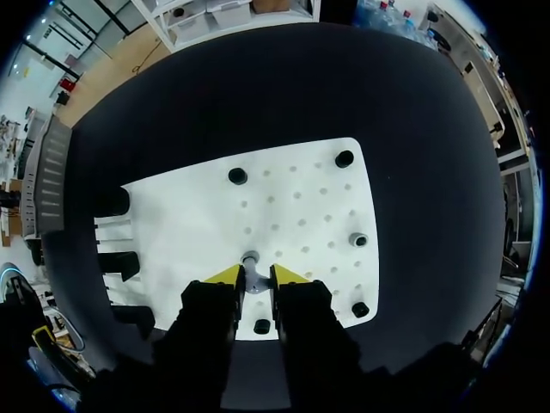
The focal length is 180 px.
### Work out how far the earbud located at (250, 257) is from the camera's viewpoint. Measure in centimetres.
Close to 12.2 centimetres.

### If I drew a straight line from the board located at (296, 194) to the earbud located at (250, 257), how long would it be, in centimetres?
Somewhere around 5.6 centimetres.

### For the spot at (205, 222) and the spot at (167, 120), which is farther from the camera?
the spot at (167, 120)

